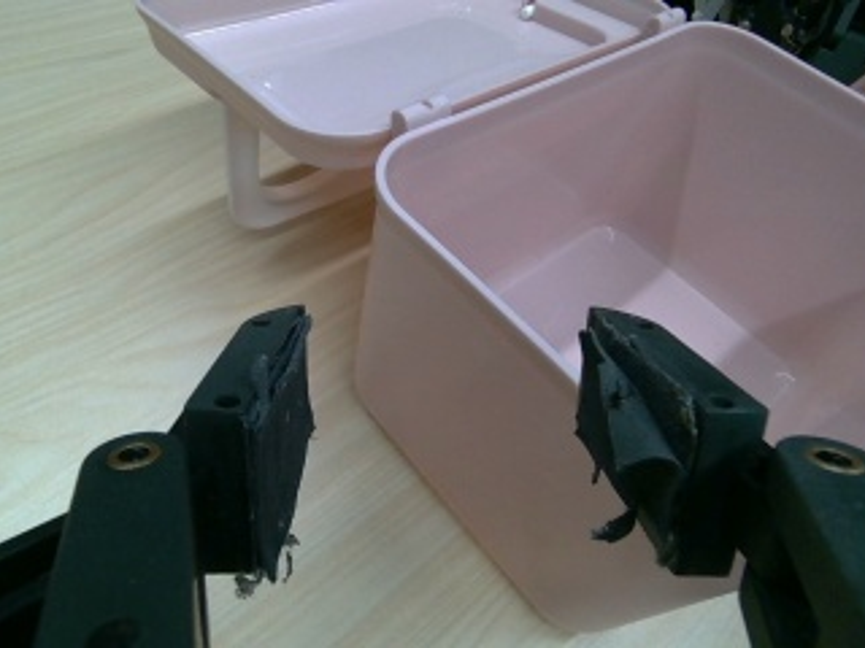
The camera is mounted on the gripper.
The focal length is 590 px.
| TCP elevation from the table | 14.6 cm |
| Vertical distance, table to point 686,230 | 3.0 cm |
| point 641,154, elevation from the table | 6.1 cm |
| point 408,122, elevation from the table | 12.7 cm |
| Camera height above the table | 24.0 cm |
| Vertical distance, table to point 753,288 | 2.7 cm |
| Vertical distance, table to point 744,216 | 5.6 cm |
